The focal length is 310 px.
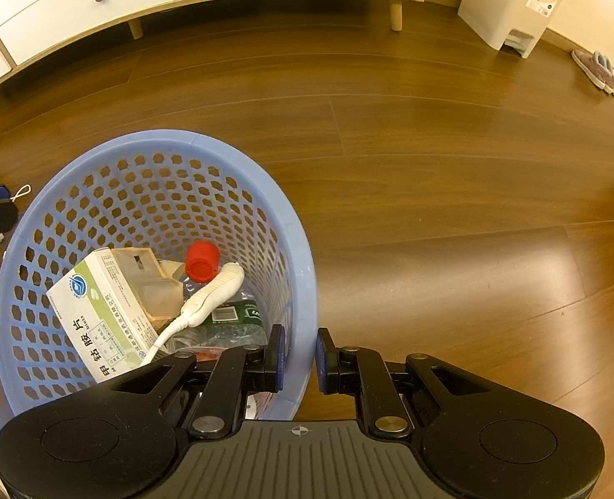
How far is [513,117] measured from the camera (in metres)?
0.532

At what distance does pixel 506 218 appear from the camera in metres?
0.433

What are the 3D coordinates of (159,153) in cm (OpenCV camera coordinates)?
(-9.3, -6.1, 17.5)

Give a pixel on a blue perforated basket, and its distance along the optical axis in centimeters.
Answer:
(167, 136), 16.8 centimeters

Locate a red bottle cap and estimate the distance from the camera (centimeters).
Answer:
[202,260], 25.0 centimeters

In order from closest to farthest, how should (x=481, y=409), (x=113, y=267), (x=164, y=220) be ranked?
1. (x=481, y=409)
2. (x=113, y=267)
3. (x=164, y=220)

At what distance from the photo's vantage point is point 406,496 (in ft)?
0.125

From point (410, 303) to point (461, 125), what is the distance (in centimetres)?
36.1

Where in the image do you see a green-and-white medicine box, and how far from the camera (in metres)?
(100, 304), 0.178 metres

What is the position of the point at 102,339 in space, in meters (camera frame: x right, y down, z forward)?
(-0.143, 0.062, 0.177)

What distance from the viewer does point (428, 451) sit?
1.90 inches

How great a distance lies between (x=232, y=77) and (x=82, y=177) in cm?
44.1

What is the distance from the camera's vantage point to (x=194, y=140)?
16.6 centimetres

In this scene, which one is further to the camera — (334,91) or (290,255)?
(334,91)

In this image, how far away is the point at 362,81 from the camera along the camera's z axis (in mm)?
522

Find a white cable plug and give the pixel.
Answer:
[216,287]

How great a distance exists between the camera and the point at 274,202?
0.508 feet

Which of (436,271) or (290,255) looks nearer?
(290,255)

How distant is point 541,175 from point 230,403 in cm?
66.2

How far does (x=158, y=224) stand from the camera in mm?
236

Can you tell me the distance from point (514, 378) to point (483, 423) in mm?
412
